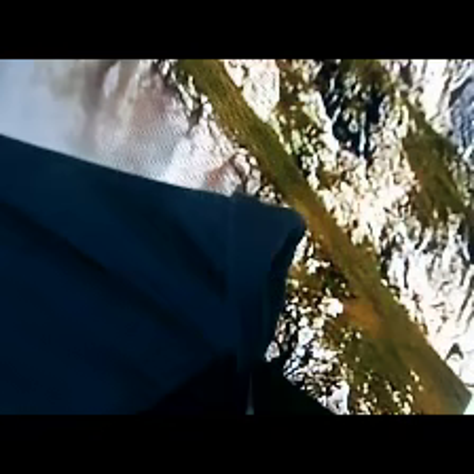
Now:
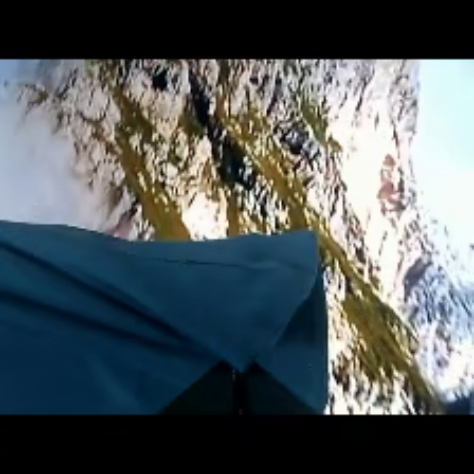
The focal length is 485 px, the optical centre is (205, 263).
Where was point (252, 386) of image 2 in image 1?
on the gripper
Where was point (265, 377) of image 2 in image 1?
on the gripper
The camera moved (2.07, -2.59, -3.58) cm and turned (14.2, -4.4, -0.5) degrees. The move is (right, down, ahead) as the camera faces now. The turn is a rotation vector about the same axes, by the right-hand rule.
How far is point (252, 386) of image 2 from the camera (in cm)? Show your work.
In image 1: it moves with the camera, so can't triangulate
Depth ≈ 13.3 cm
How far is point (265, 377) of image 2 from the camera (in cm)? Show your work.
In image 1: it moves with the camera, so can't triangulate
Depth ≈ 13.8 cm
